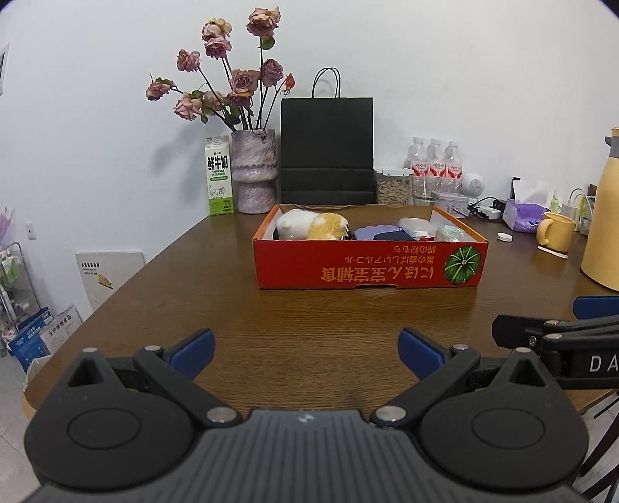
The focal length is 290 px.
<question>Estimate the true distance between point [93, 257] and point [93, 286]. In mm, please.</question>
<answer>Roughly 155 millimetres.</answer>
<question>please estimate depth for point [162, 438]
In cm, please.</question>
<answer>About 4.6 centimetres from the camera.</answer>
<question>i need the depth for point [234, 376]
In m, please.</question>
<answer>Somewhere near 0.244 metres.</answer>
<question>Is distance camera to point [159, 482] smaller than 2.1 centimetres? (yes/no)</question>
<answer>no</answer>
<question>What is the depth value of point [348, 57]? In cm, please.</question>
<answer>The depth is 72.2 centimetres.</answer>
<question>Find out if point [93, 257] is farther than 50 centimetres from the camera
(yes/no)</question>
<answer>yes</answer>
